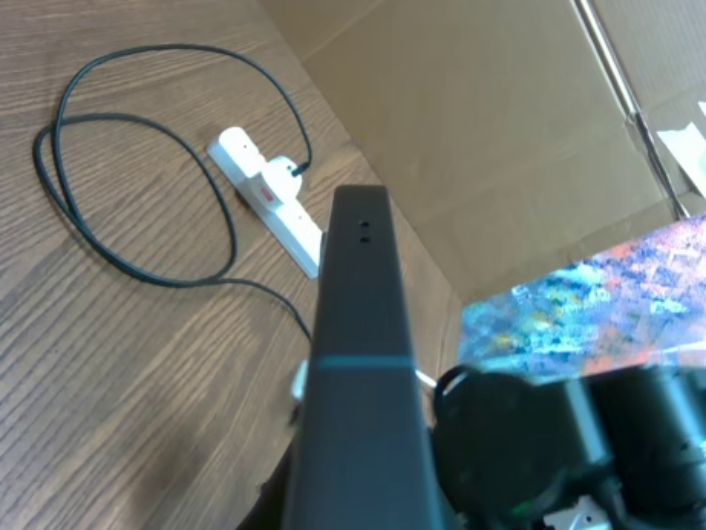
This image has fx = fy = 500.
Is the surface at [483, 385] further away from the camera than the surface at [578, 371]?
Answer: No
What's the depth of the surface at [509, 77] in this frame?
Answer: 82.9 centimeters
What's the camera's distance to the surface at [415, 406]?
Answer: 6.9 centimeters
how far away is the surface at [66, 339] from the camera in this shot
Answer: 36.0 centimeters
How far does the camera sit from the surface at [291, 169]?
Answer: 59.8 centimeters
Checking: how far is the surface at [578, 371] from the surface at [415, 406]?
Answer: 117.7 centimeters
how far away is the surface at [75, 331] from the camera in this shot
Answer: 36.9 centimeters
